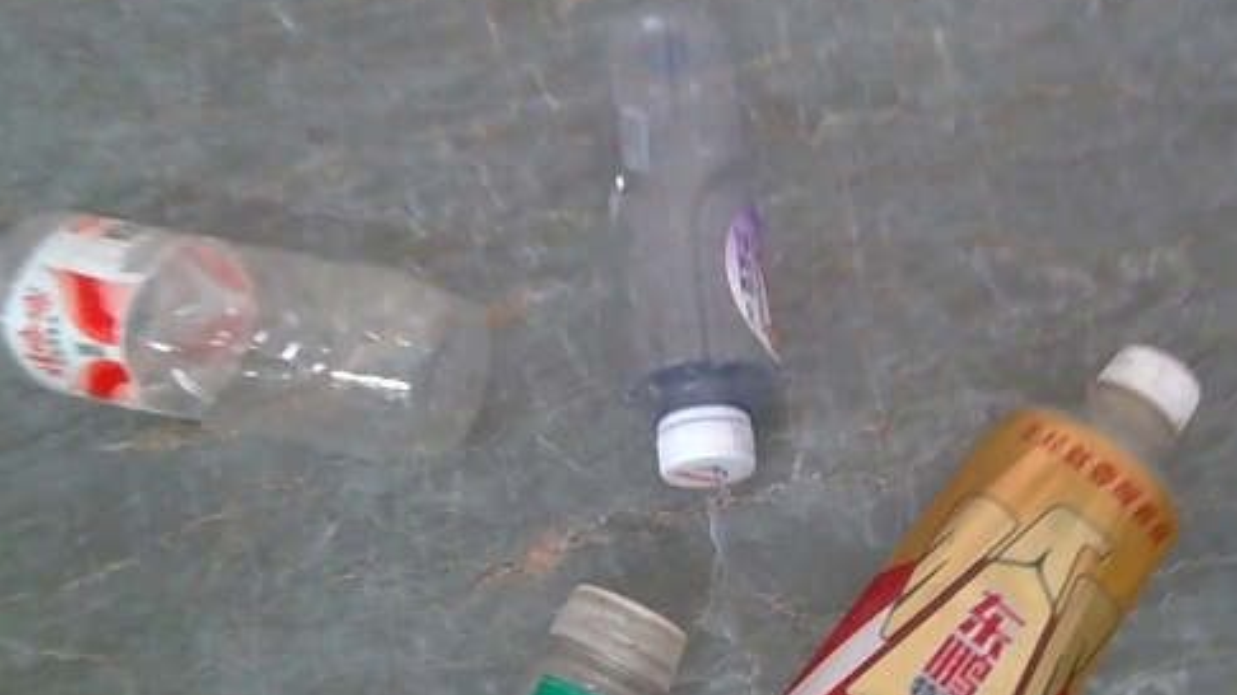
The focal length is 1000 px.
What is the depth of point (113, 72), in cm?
46.1
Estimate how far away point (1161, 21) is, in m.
0.415
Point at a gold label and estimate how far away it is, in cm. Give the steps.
Location: (1032, 568)
Edges: (930, 544), (1096, 657)
Size in pixels = √((1096 - 930)² + (657 - 544)²) = 201 px
Physical size ≈ 5.5 cm
Distance from the camera = focal length × physical size / size in pixels = 1000 × 5.5 / 201 = 27.4 cm
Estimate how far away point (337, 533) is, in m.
0.364
